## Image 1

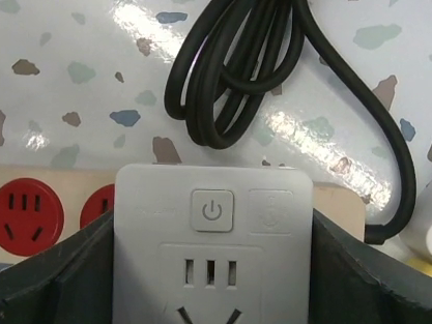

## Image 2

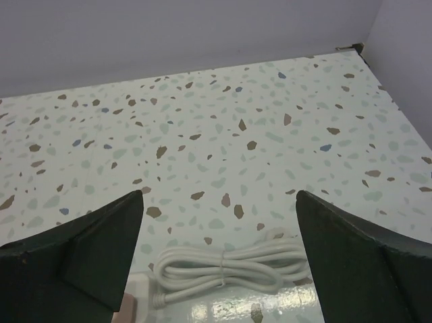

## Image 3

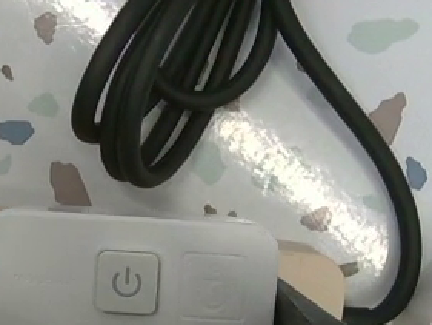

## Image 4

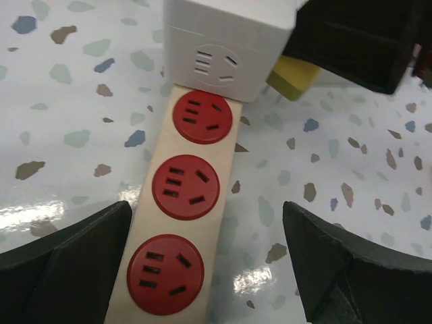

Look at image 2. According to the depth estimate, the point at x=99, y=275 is 9.7 cm from the camera.
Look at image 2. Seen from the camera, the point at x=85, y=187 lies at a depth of 38.2 cm.
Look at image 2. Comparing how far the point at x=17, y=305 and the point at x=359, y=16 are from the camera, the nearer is the point at x=17, y=305.
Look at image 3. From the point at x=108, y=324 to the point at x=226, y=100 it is 11.1 cm.
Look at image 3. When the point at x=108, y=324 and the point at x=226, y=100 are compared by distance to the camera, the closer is the point at x=108, y=324.
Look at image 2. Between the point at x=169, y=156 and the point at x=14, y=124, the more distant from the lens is the point at x=14, y=124.
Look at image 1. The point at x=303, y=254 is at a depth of 11.7 cm.
